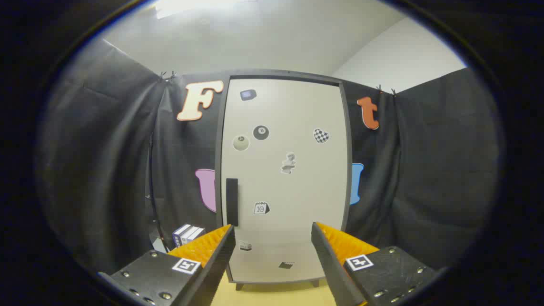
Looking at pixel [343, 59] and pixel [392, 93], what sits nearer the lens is pixel [392, 93].
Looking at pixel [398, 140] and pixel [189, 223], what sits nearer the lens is pixel [189, 223].
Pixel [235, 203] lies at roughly 36 cm from the camera.
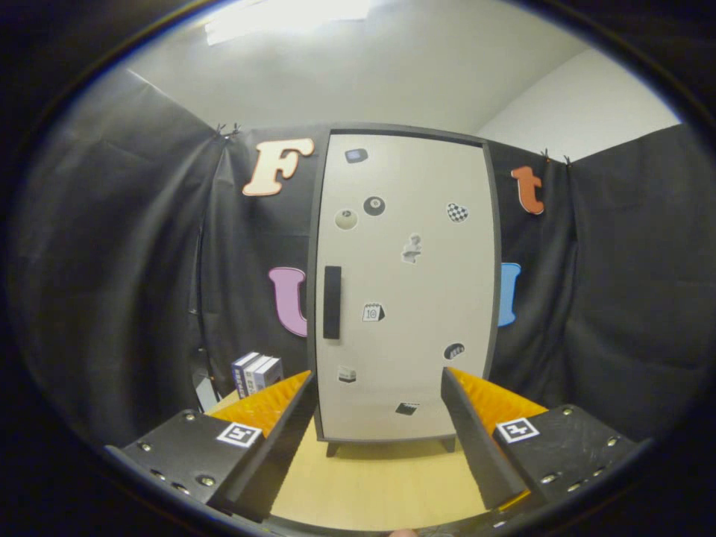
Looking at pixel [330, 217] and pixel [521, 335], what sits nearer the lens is pixel [330, 217].
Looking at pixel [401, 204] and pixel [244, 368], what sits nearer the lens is pixel [401, 204].
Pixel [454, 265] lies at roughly 43 cm from the camera.
